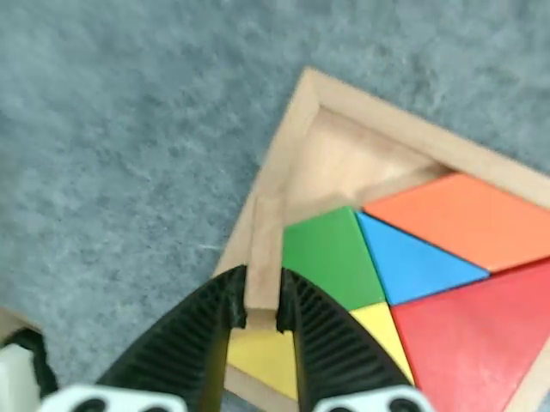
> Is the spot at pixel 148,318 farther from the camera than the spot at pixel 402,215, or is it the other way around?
The spot at pixel 148,318
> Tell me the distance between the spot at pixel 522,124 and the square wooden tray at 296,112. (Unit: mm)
~77 mm
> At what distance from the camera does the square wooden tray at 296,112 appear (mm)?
~137 mm
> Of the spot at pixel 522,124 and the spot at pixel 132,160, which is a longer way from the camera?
The spot at pixel 132,160
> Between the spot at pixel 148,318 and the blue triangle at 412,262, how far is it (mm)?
~108 mm
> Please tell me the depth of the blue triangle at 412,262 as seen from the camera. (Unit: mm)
~132 mm
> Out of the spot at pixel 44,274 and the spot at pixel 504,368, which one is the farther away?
The spot at pixel 44,274
